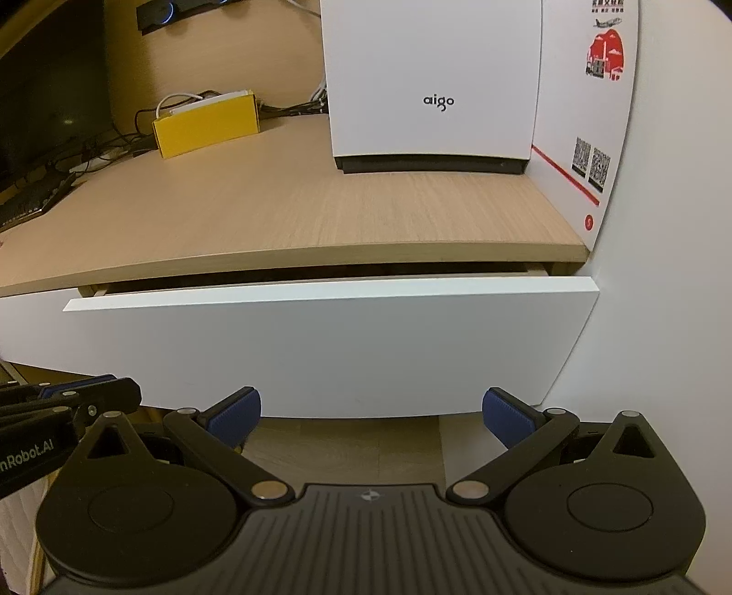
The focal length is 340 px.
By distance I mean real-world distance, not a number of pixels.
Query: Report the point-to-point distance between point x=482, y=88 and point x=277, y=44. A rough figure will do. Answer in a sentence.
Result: Taking depth into account, point x=482, y=88 and point x=277, y=44 are 50 cm apart.
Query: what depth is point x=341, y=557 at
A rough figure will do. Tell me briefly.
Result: Measured from the camera, point x=341, y=557 is 4 cm away.
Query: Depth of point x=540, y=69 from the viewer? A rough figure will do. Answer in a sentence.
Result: The estimated depth of point x=540, y=69 from the camera is 22 cm.
